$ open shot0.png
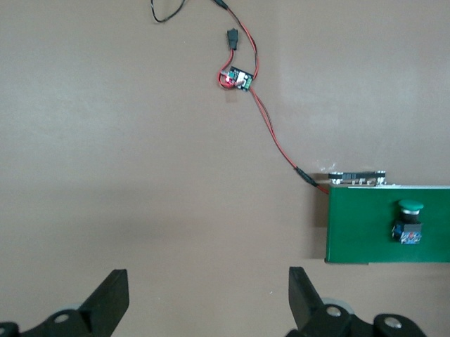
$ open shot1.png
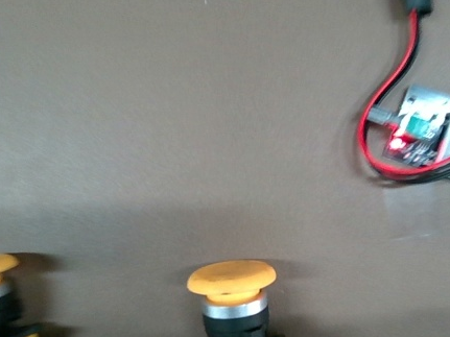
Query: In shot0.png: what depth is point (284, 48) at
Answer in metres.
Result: Estimated at 0.545m.
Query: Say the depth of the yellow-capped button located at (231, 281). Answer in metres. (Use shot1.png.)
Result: Maybe 0.168m.
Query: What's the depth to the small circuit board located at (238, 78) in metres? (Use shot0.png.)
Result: About 0.543m.
